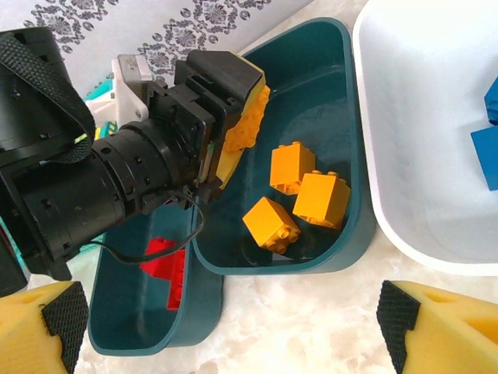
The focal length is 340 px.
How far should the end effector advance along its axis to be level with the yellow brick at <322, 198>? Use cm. around 17.7 centimeters
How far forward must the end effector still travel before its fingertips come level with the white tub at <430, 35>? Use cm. around 25.8 centimeters
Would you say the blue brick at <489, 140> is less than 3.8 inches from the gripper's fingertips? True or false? false
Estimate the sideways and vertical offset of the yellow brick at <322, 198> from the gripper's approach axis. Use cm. right 7.6 centimeters and down 7.3 centimeters
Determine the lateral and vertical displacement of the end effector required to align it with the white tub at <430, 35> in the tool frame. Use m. right 0.181 meters and up 0.049 meters
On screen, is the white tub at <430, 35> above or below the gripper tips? above
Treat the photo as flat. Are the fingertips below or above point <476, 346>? above
